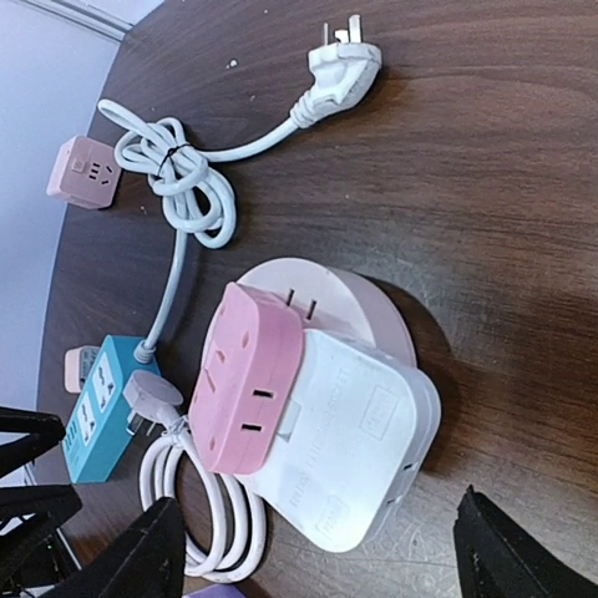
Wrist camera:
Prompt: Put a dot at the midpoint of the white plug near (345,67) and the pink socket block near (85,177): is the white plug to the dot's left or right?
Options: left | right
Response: right

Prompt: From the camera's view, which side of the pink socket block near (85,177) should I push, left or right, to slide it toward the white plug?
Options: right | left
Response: left

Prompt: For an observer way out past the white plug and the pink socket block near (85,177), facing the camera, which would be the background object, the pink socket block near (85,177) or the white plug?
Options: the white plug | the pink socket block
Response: the white plug

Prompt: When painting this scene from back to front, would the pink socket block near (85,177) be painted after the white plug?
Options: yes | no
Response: no

